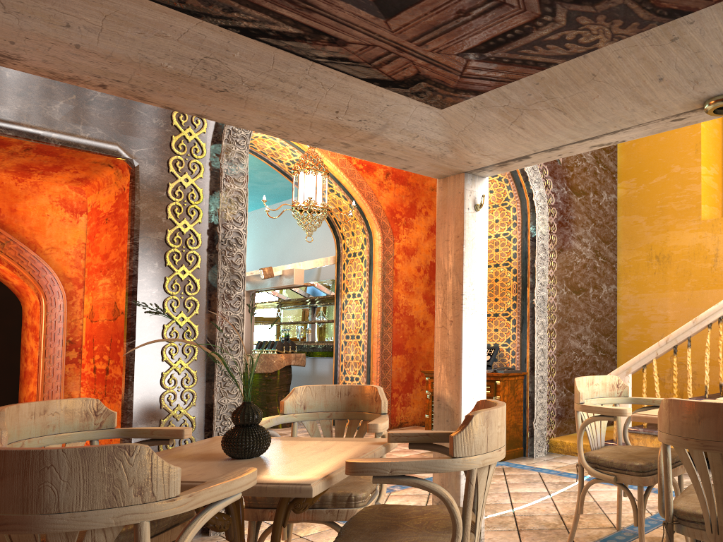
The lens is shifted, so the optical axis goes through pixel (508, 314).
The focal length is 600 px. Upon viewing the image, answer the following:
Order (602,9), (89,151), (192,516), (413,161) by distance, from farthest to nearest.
(89,151) > (413,161) > (192,516) > (602,9)

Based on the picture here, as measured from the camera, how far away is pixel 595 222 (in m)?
8.58

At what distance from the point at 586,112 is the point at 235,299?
10.5ft

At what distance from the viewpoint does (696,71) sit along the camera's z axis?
2354 millimetres

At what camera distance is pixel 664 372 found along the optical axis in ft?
27.6

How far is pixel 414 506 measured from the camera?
281cm

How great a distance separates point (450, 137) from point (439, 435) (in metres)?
1.53

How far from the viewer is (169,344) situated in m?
4.35

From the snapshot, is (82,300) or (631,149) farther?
(631,149)

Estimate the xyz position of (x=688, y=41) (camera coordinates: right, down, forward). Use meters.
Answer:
(0.65, -1.00, 2.20)

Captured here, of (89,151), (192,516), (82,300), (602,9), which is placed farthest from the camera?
(82,300)

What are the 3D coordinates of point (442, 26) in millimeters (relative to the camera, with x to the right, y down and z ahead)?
(-246, -1026, 2144)

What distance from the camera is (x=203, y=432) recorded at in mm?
4532

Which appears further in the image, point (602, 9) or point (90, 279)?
point (90, 279)

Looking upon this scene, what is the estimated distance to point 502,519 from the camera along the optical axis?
482cm

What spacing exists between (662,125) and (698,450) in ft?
4.99

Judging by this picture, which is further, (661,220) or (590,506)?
(661,220)

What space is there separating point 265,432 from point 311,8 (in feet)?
5.50

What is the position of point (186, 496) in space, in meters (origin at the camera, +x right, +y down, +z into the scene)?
(-0.91, 0.52, 1.73)

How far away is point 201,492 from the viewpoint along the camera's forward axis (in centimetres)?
178

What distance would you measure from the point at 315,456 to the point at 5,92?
10.6 feet

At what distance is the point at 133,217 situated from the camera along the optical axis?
4.22m

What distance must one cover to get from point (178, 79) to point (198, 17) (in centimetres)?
36
